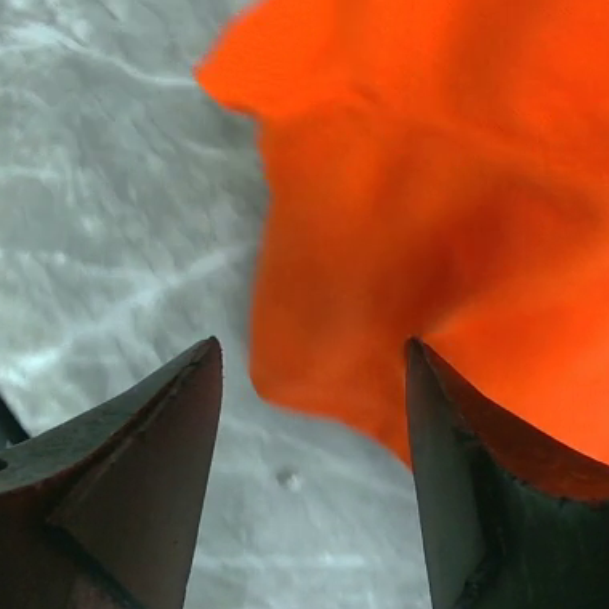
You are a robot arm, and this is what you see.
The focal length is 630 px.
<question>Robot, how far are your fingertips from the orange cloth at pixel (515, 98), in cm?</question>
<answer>7.4 cm</answer>
